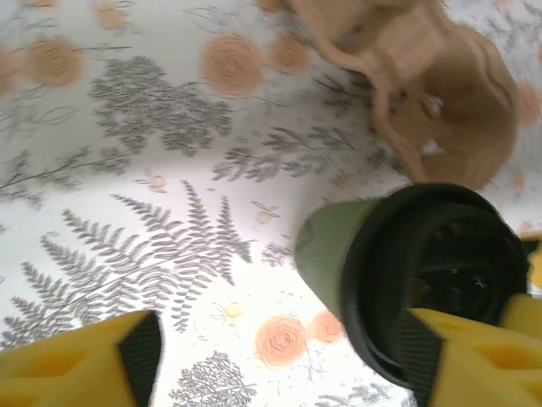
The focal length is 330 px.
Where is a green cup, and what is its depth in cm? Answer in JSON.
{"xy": [432, 246], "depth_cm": 12.8}
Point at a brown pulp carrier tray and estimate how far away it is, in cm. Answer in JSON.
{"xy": [449, 72], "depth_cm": 23.6}
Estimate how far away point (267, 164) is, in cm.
23.0
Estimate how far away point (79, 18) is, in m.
0.195
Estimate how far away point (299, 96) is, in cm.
23.5
